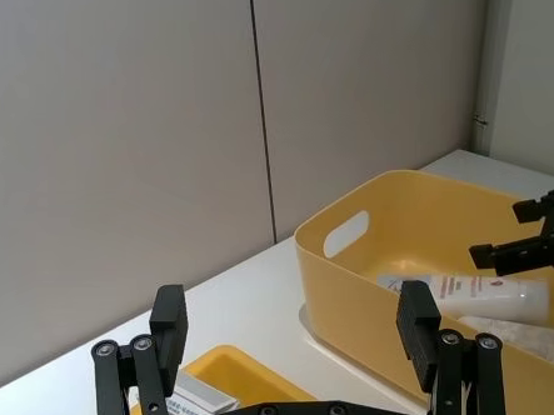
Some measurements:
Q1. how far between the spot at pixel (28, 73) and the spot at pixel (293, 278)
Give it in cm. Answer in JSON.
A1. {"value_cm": 36.1}

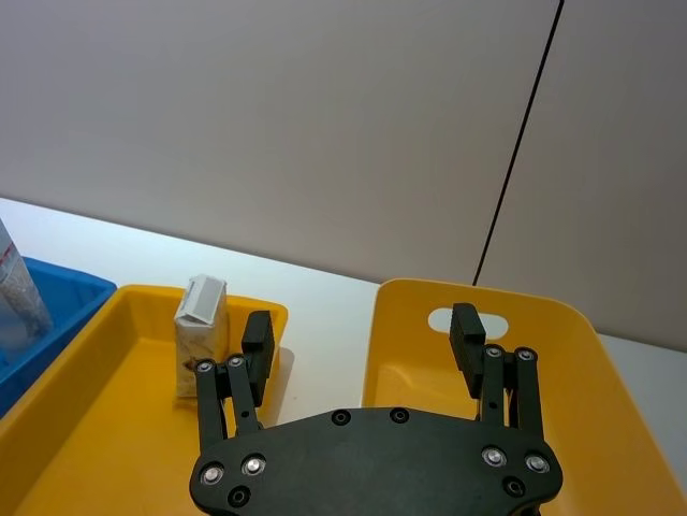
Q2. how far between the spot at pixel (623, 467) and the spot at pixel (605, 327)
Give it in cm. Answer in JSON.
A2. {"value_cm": 28.4}

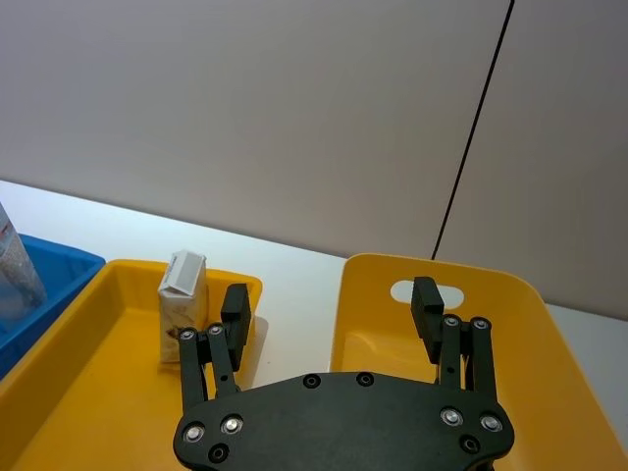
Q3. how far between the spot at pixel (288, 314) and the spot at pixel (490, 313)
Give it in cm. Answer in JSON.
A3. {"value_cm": 24.0}

